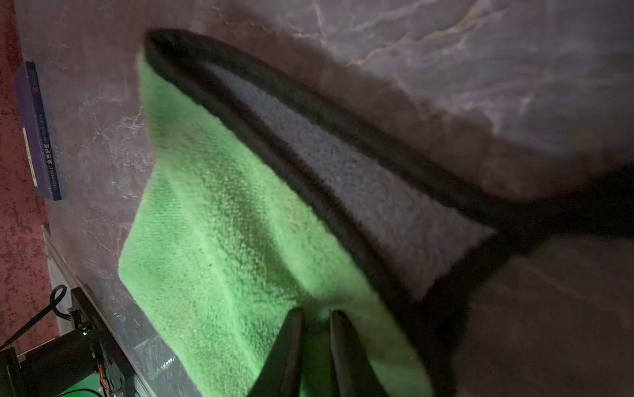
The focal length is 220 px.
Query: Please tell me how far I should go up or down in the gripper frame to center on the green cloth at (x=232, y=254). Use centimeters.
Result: 2.3 cm up
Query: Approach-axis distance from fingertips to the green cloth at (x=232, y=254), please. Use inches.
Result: 0.6 in
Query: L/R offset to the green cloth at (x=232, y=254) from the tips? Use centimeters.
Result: 3.6 cm to the left
